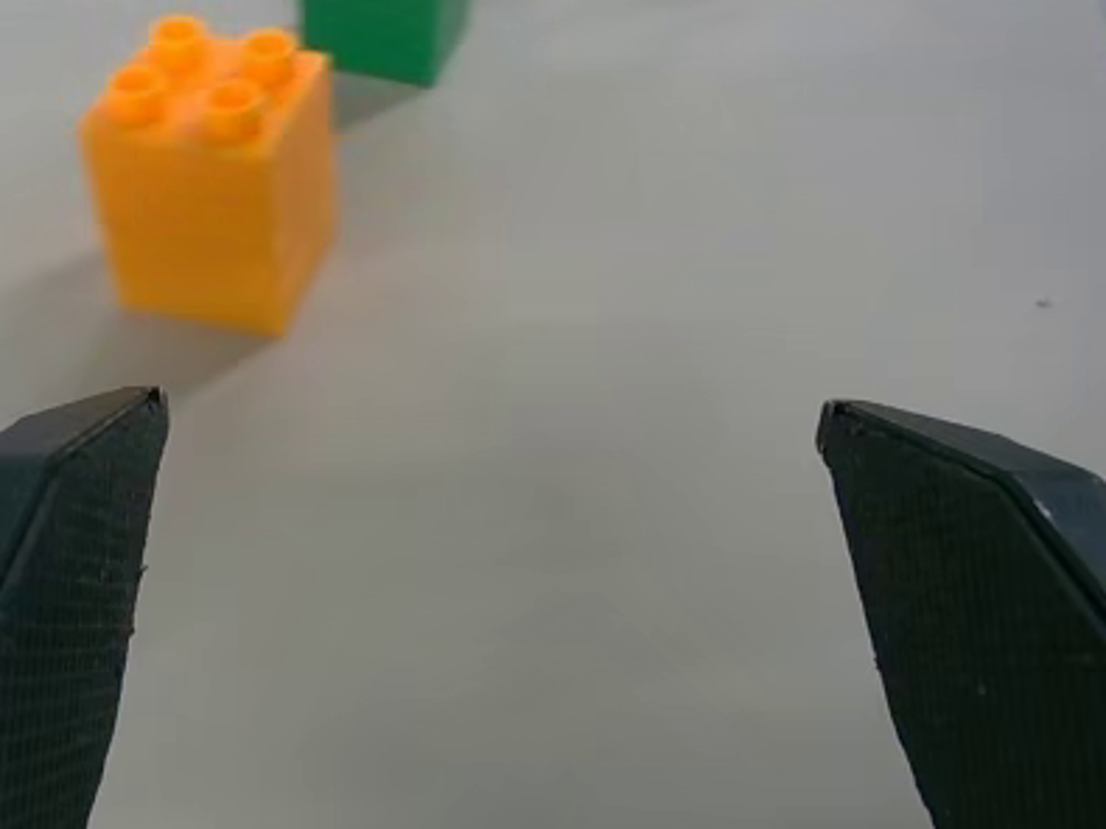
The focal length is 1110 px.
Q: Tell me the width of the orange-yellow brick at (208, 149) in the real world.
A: around 4.2 centimeters
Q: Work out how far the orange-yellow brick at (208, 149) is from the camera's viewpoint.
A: around 16.8 centimeters
